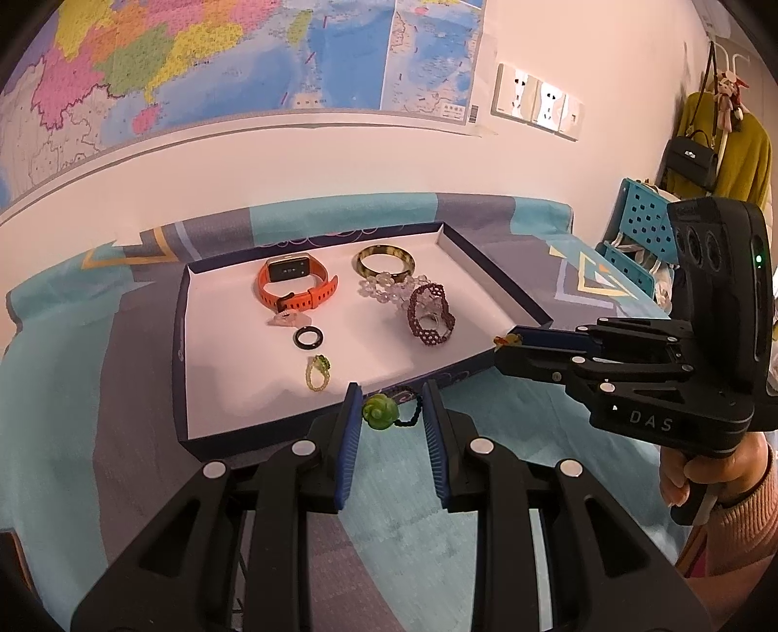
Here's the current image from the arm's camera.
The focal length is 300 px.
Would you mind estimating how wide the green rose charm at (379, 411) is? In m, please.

Roughly 0.015 m.

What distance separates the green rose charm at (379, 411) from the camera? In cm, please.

Roughly 12.0 cm.

